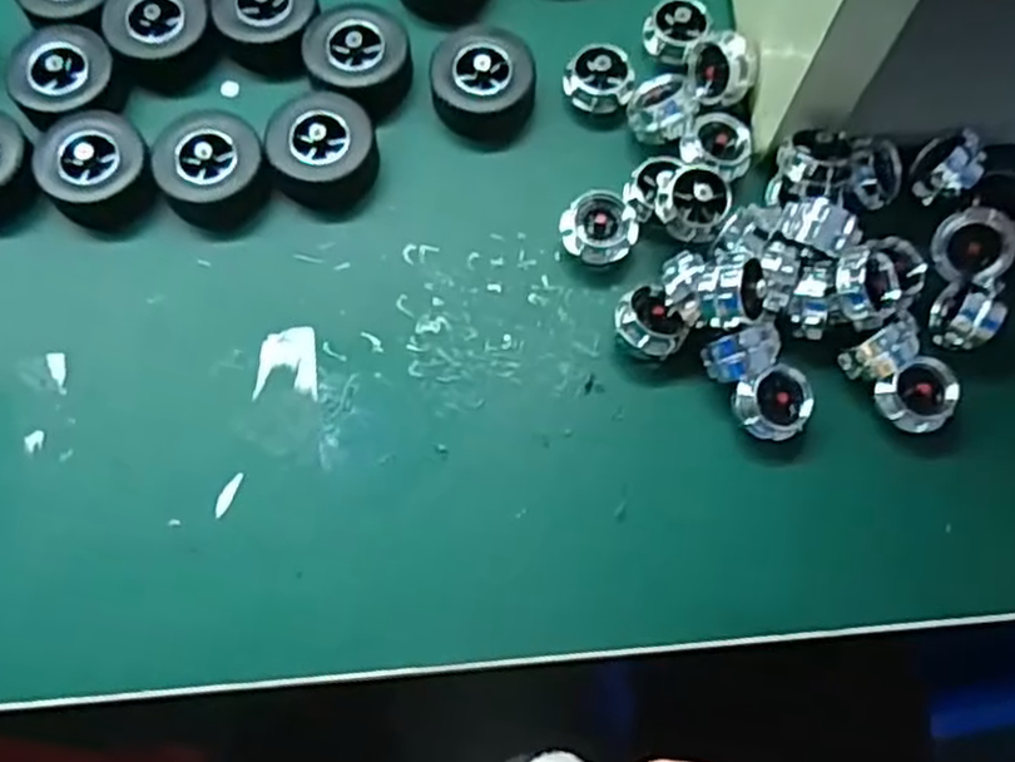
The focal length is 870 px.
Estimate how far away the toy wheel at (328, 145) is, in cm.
31.3
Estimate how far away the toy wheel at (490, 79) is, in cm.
32.3
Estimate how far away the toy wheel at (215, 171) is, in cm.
31.0
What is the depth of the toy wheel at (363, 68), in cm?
32.6
